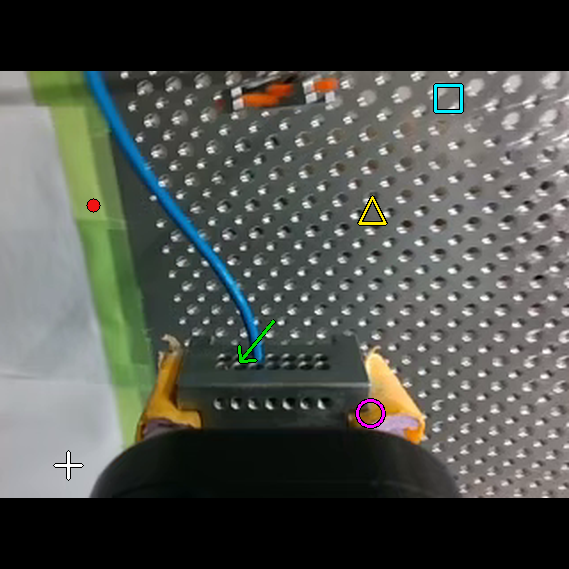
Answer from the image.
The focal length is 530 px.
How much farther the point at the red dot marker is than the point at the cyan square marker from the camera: 0.076 metres.
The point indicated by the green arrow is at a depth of 0.125 metres.
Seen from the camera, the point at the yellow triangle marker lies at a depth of 0.350 metres.
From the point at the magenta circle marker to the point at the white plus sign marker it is 0.493 metres.
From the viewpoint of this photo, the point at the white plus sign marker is 0.526 metres away.
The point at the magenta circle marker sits 0.120 metres from the camera.
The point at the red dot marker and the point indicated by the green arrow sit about 0.305 metres from each other.
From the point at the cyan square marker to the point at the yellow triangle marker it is 0.078 metres.
